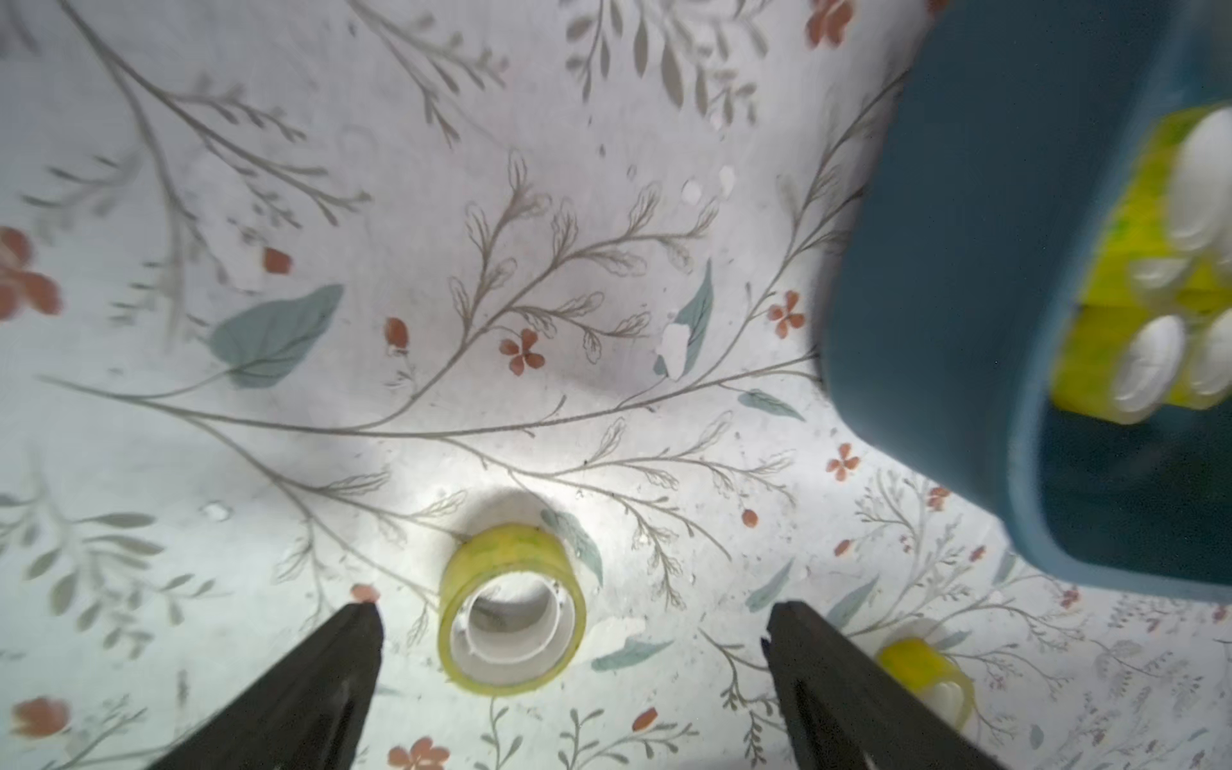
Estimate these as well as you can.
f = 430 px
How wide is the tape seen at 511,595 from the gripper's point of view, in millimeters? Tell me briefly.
The tape seen at 511,595 is roughly 41 millimeters across.
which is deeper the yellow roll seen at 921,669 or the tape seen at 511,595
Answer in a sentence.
Between the yellow roll seen at 921,669 and the tape seen at 511,595, the more distant from the lens is the yellow roll.
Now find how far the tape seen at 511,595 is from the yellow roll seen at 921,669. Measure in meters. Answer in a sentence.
Going straight from the yellow roll seen at 921,669 to the tape seen at 511,595 covers 0.190 meters.
